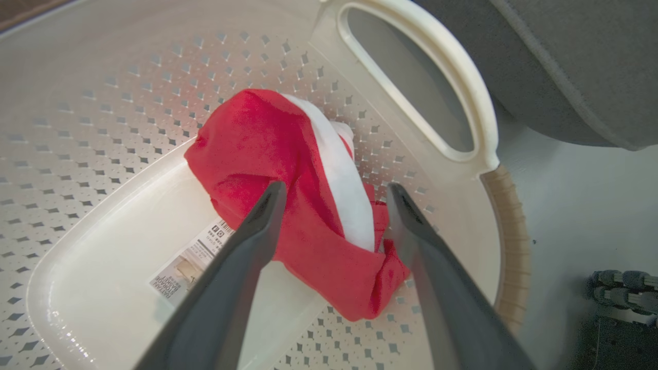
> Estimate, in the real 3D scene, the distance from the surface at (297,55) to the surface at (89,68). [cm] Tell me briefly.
The distance is about 10.6 cm.
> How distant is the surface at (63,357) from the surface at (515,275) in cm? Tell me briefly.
roughly 28.9 cm
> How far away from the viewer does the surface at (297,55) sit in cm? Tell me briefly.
The surface at (297,55) sits about 15.6 cm away.
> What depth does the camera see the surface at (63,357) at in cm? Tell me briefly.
15.8 cm from the camera.
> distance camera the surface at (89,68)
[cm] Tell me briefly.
That's 11.0 cm.
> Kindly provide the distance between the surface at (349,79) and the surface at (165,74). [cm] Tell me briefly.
About 10.8 cm, straight-line.
